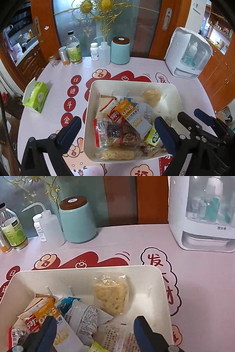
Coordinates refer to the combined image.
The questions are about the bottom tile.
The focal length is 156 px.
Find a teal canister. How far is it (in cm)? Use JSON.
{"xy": [78, 221], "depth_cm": 44.2}
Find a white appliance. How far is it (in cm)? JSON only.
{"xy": [210, 202], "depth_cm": 28.5}
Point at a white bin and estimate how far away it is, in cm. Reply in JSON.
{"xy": [160, 290], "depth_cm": 25.5}
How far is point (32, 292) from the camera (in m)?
0.37
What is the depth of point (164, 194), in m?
0.45
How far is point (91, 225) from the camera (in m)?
0.47
